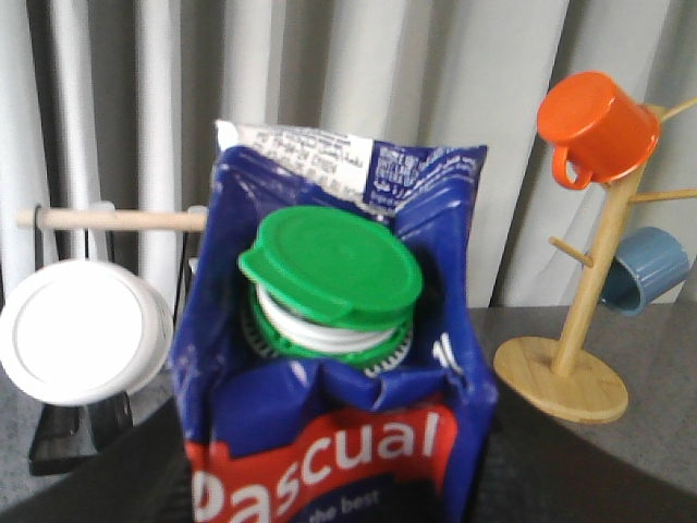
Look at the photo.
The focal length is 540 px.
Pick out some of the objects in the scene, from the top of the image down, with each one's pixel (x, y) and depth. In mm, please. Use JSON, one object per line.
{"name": "orange mug", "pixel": [597, 133], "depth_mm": 410}
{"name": "blue mug", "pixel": [649, 262], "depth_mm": 505}
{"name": "white plate", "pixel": [76, 332], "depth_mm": 309}
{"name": "wooden mug tree", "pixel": [559, 377], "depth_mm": 549}

